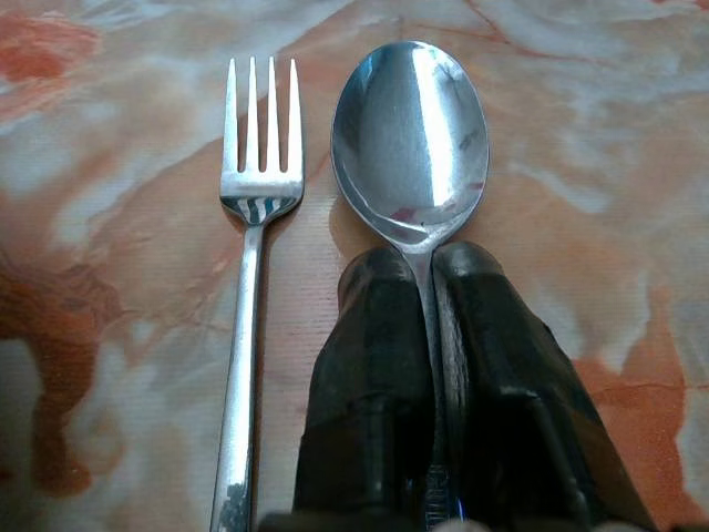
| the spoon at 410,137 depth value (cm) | 12 |
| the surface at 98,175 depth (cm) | 13 |
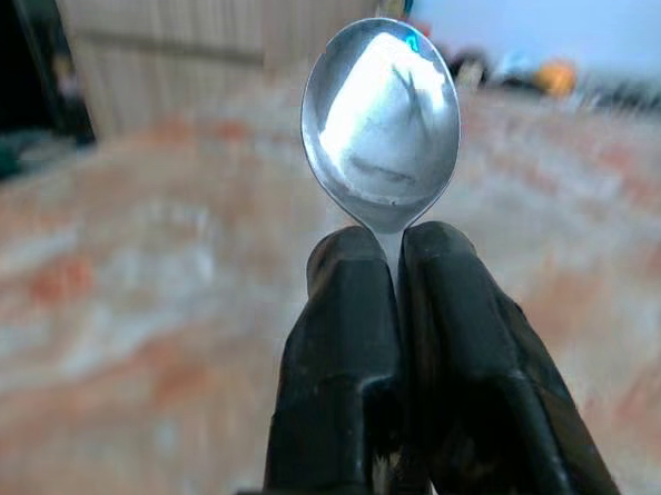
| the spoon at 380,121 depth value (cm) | 11 |
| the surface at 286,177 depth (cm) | 45 |
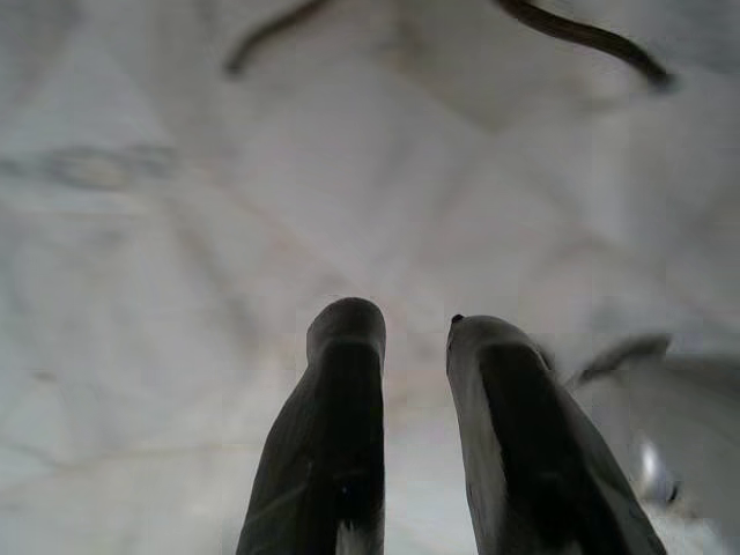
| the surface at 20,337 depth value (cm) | 83 |
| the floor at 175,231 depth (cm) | 80 |
